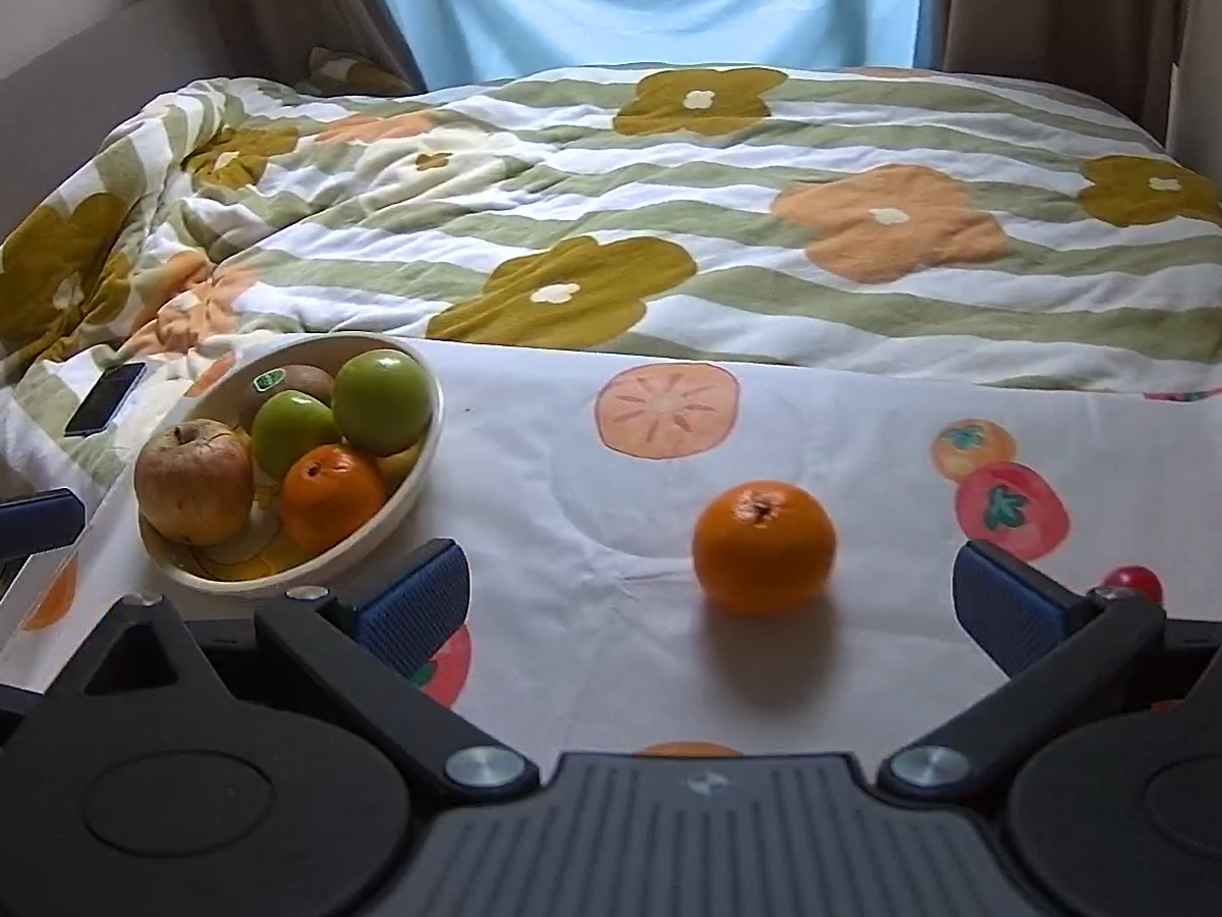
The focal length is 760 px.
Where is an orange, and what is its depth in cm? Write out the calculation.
Location: (765, 542)
Opposite edges: (692, 549), (834, 549)
Size in the image = 834 - 692 = 142 px
Real size: about 5.7 cm
Depth = focal length * real size / size in the image = 760 * 5.7 / 142 = 30.5 cm
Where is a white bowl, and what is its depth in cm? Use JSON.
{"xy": [222, 390], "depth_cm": 41.3}
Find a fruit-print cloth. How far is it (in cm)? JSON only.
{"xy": [572, 478], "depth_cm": 38.2}
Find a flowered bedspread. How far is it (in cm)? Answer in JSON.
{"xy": [873, 220], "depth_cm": 88.3}
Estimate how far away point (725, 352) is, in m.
0.713
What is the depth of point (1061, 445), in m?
0.370
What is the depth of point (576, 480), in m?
0.382
